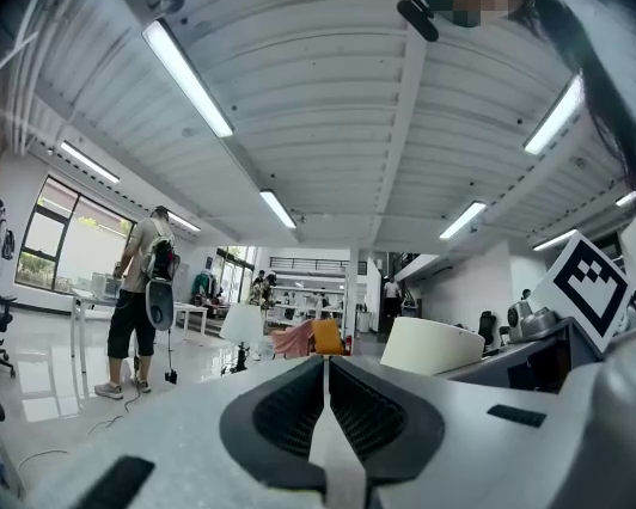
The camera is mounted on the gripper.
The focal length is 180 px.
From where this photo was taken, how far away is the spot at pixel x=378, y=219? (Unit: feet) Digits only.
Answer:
10.9
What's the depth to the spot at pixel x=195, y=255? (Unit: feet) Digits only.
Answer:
17.1
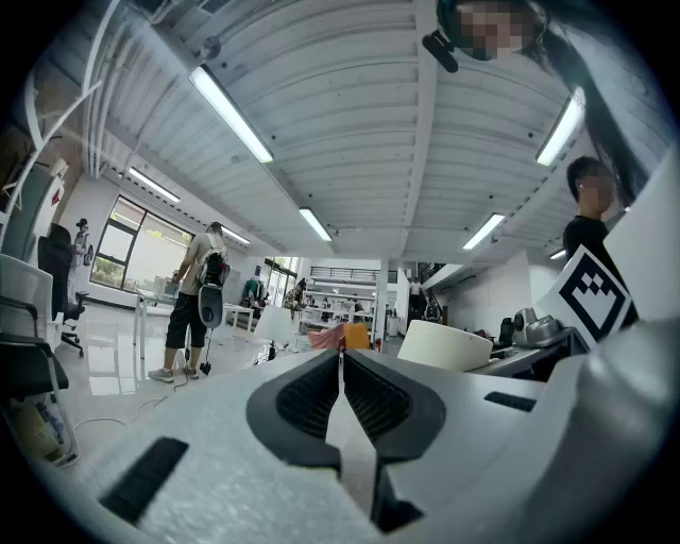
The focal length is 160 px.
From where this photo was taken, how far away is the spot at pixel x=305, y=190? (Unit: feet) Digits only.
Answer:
8.3
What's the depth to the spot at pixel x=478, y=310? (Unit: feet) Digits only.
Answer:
14.0
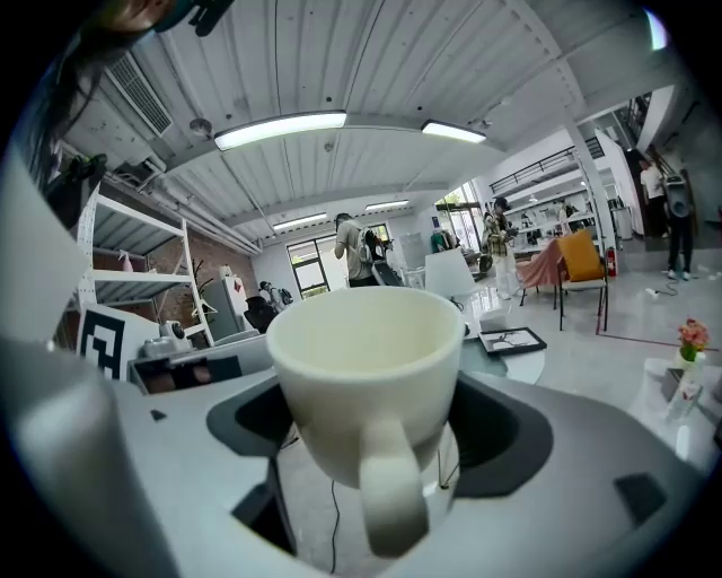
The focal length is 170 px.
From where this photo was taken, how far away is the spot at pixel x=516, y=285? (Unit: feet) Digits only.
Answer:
7.1
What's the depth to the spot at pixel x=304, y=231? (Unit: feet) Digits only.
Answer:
15.5
